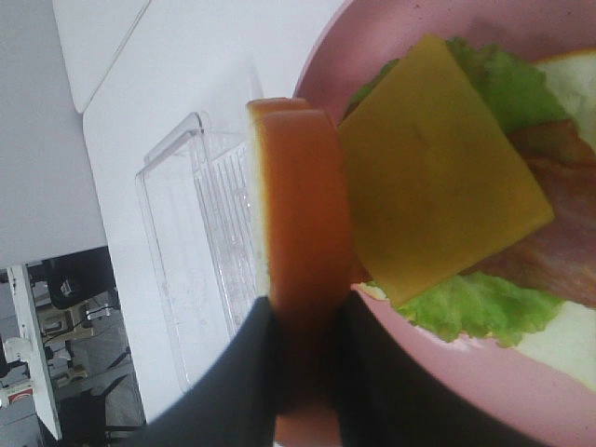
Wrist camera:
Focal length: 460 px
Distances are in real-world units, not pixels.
[request] How far apart, point to point, are the spot at pixel x=74, y=213 and the spot at pixel x=24, y=91?
[reply] 19.1 cm
[request] Order the spot at pixel x=477, y=224 and the spot at pixel x=392, y=269 by distance to the camera: which is closest?
[reply] the spot at pixel x=477, y=224
[request] Where along the depth axis is the spot at pixel x=515, y=336, counting from the camera?
[reply] 16.9 cm
[request] Estimate how far the spot at pixel x=391, y=187 lies from the spot at pixel x=477, y=224 in the physical scene.
[reply] 3.8 cm
[request] Is it the case that the spot at pixel x=579, y=140 is closer to the camera than the spot at pixel x=391, y=187? Yes or no?
[reply] yes
